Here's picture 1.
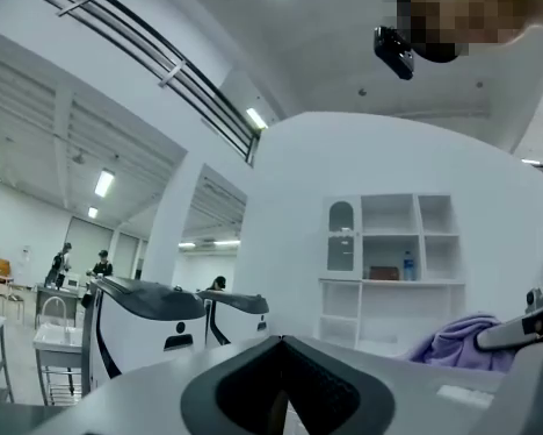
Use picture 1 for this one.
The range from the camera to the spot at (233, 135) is 2.6 m.
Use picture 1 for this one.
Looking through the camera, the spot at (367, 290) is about 1.2 m away.
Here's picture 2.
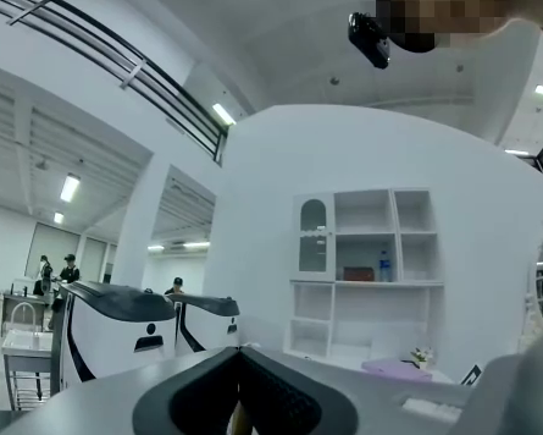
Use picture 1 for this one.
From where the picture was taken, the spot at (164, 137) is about 1.6 m away.
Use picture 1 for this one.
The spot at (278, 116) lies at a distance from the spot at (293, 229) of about 3.3 m.
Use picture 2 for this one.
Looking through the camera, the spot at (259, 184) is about 2.2 m away.
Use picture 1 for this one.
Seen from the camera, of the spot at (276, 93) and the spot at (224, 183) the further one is the spot at (276, 93).
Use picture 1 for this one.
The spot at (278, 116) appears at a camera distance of 4.0 m.
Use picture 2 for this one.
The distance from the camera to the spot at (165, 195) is 2.8 m.
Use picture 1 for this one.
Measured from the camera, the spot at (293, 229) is 1.8 m away.
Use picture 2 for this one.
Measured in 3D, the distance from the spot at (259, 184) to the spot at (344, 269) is 1.4 m.
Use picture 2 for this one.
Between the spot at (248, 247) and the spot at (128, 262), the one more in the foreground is the spot at (128, 262).
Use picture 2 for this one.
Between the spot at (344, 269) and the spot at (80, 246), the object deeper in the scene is the spot at (80, 246).
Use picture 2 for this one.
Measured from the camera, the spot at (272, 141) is 2.4 m away.
